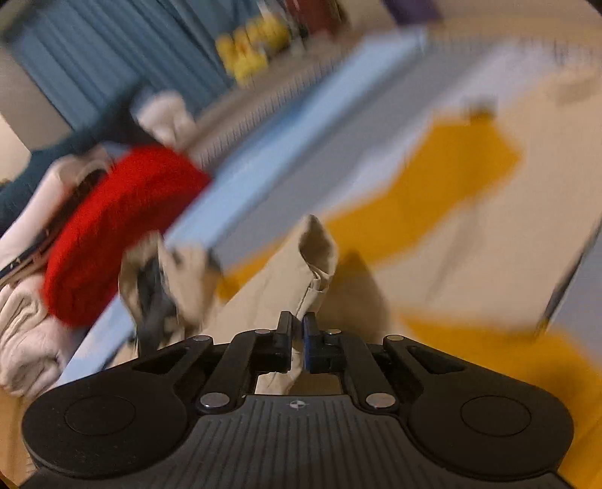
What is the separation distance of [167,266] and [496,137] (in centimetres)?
44.2

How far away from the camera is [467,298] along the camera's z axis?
0.176m

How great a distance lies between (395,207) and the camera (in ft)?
0.915

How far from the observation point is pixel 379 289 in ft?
0.778

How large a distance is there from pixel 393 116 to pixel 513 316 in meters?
0.412

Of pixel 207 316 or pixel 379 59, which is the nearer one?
pixel 207 316

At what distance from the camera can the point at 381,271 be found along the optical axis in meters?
0.247

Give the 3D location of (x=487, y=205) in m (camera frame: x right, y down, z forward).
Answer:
(0.166, -0.042, 0.204)

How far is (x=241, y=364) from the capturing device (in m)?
0.074

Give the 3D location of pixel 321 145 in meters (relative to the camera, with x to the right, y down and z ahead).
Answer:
(0.044, -0.214, 0.525)

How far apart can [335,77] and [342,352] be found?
0.770 meters

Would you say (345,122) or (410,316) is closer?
(410,316)

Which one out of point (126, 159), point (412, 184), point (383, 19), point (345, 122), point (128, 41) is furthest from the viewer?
point (128, 41)

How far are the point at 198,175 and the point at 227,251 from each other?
254 mm

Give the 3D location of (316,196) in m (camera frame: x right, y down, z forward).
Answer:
(0.027, -0.085, 0.417)

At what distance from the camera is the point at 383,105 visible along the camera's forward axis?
1.602 feet

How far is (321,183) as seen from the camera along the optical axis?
430 mm

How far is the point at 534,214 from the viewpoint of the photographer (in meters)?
0.166

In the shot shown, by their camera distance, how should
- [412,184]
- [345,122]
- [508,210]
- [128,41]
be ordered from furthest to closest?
[128,41], [345,122], [412,184], [508,210]

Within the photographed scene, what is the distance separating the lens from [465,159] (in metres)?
0.238

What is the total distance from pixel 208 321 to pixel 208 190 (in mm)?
392

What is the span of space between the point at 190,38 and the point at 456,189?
180.8 cm

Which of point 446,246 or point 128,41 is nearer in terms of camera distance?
point 446,246
